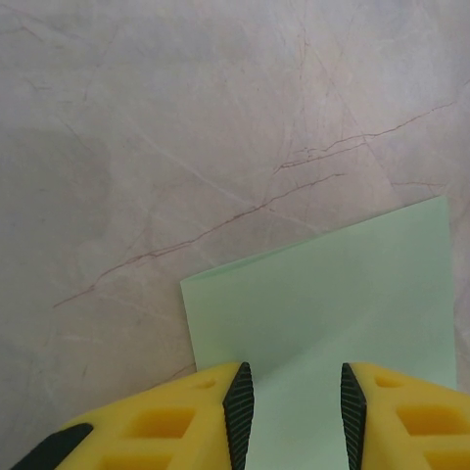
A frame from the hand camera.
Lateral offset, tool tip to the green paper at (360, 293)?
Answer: Right 2.0 cm.
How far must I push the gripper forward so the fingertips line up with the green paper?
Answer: Roughly 2.6 cm.
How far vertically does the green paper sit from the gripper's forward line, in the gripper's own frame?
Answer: Up 0.8 cm.
